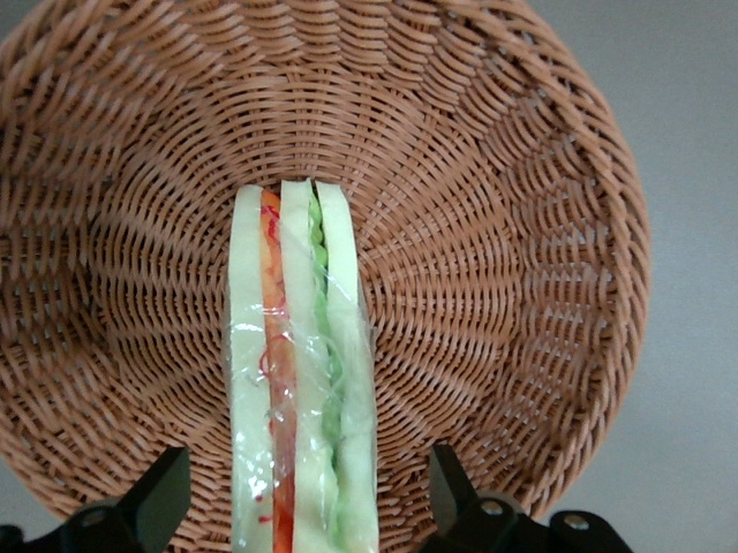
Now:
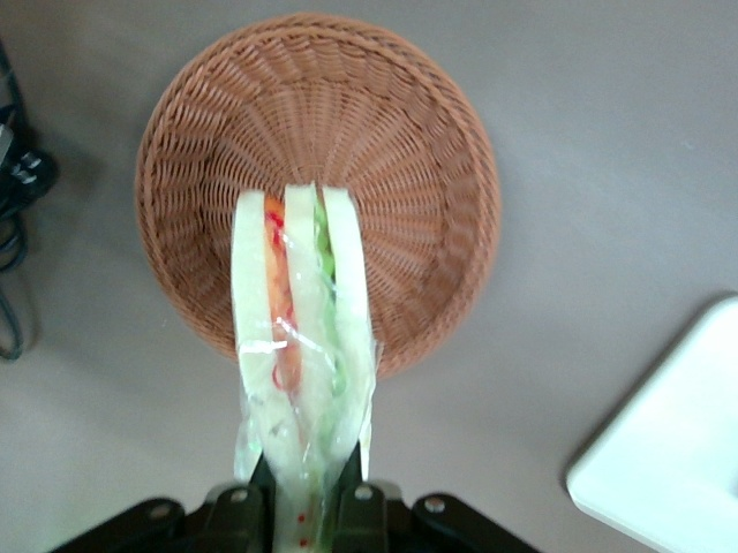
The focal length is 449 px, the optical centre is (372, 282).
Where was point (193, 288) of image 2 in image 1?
[52, 422]
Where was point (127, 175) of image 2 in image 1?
out of view
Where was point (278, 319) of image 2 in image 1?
moved
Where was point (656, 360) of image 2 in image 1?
out of view
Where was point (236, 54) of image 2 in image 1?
out of view
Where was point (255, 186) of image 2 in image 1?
[194, 239]
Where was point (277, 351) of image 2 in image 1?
moved
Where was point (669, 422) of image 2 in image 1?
out of view
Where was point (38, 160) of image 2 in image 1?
out of view
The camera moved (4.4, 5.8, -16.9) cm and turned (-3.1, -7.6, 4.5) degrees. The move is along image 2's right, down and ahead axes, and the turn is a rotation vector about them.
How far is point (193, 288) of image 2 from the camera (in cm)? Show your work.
Match in image 1: (52, 422)
Lens distortion: small
Corrected for the turn = (52, 422) rotated by (3.1, 7.6, -4.5) degrees = (148, 406)
Parallax in y = 406 - 288 = 118 px
Pixels from centre = 406 - 282 = 124 px
Depth = (focal length * move down - pixels from centre * move ahead) / parallax = (449 * 5.8 - 124 * (-16.9)) / 118 = (2604.2 - (-2095.6)) / 118 = 4699.8 / 118 = 39.8 cm
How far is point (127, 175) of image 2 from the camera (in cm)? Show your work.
Match in image 1: out of view, so can't triangulate
Depth ≈ 41.1 cm
